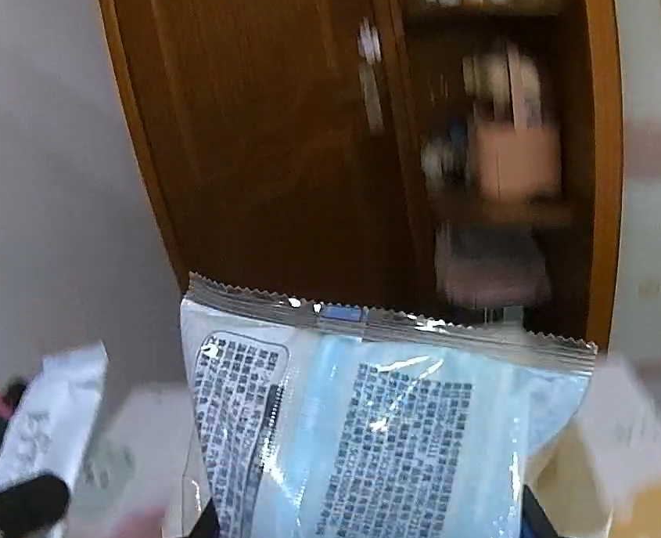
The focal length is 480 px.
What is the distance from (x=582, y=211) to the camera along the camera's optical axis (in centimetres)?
82.4

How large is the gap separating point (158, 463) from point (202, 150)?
1.218 meters

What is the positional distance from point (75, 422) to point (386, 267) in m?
1.459

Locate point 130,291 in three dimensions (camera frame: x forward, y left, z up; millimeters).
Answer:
(1433, 637, -50)

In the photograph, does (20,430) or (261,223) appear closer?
(20,430)

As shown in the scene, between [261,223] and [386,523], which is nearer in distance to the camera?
[386,523]

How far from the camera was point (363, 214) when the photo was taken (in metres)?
1.525

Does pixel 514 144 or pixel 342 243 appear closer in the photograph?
pixel 514 144

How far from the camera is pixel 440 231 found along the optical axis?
1.395 meters

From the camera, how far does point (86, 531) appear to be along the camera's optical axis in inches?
16.20

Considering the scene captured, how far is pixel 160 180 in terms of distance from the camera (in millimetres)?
1583

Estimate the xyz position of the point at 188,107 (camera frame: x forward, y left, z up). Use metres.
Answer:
(1.464, 0.464, 0.541)

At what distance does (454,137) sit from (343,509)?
1344 mm

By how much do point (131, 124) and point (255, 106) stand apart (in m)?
0.439

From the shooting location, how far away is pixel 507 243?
124.1 centimetres

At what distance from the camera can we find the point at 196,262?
66.78 inches

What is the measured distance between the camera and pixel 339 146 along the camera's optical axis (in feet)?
4.748
